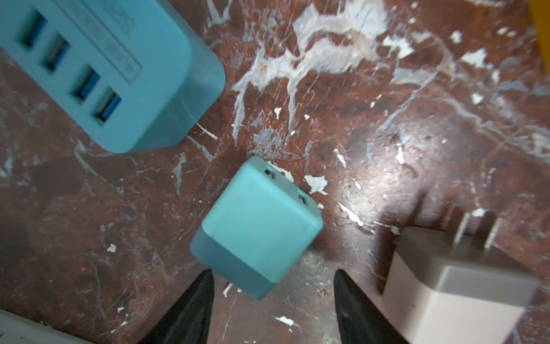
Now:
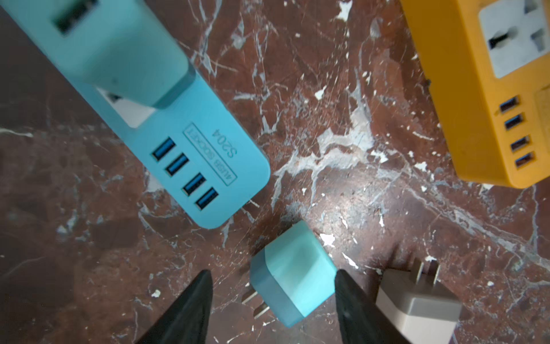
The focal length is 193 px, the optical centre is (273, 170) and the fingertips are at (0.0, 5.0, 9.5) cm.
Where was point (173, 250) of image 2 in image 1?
[121, 198]
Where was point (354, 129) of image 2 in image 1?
[354, 2]
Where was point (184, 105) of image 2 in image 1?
out of view
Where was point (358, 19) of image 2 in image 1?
out of view
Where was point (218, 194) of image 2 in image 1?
[121, 98]
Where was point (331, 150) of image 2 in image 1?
[315, 42]
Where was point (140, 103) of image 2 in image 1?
out of view
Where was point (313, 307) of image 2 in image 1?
[284, 269]
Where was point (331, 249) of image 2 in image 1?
[322, 198]
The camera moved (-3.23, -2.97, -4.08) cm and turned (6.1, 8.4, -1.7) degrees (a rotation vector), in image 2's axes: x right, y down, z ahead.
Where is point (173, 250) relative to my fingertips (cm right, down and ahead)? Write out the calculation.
In image 1: (121, 198)
Lens distortion: small
With the camera's turn undone = (121, 198) rotated by (-6.1, -8.4, 1.7) degrees = (63, 219)
Shift in x = 63 − 173 = -110 px
Pixels from centre = 63 − 273 = -210 px
Depth = (focal length × move right − pixels from centre × move ahead) ÷ shift = (193 × (-3.23) − (-210) × (-4.08)) ÷ (-110) = (-623.39 − 856.8) ÷ (-110) = -1480.19 ÷ (-110) = 13.5 cm
Right of the camera ≈ -7.0 cm
Down from the camera ≈ 5.3 cm
From the fingertips = (right, down, depth) − fingertips = (-7.0, 5.3, 13.5) − (0.0, 5.0, 9.5) = (-7.0, 0.3, 4.0) cm
Between the fingers? no
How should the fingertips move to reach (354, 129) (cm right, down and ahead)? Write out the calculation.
In image 1: (354, 2)
Lens distortion: small
With the camera's turn undone = (354, 2) rotated by (-6.1, -8.4, 1.7) degrees = (322, 44)
Shift in y = 44 − 129 = -85 px
Pixels from centre = 44 − 170 = -126 px
Depth = (focal length × move down − pixels from centre × move ahead) ÷ shift = (193 × (-2.97) − (-126) × (-4.08)) ÷ (-85) = (-573.21 − 514.08) ÷ (-85) = -1087.29 ÷ (-85) = 12.8 cm
Right of the camera ≈ 5.4 cm
Down from the camera ≈ -2.5 cm
From the fingertips = (right, down, depth) − fingertips = (5.4, -2.5, 12.8) − (0.0, 5.0, 9.5) = (5.4, -7.5, 3.3) cm
Between the fingers? no
